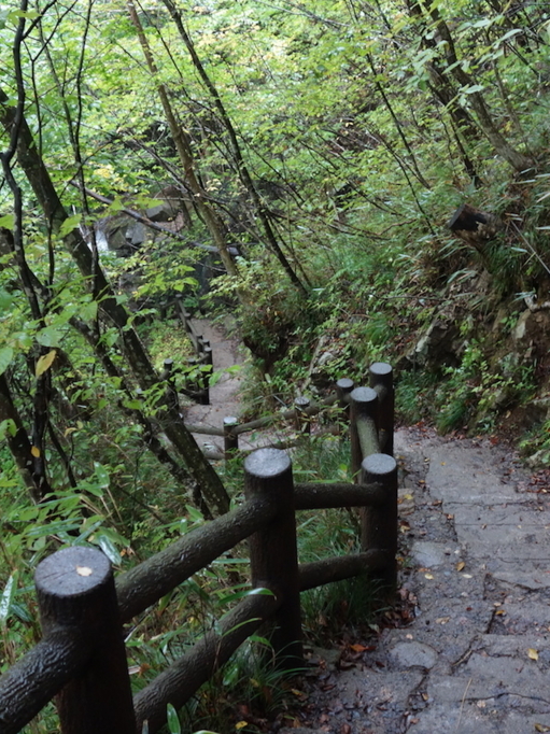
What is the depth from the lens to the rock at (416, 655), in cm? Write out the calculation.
Edges: (389, 654), (437, 656)
True size across the view ≈ 24.0 cm
Size in the image = √((437 − 389)² + (656 − 654)²) = 48 px
Focal length ≈ 660 px
Depth = focal length × true size / size in the image = 660 × 24.0 / 48 = 330.0 cm
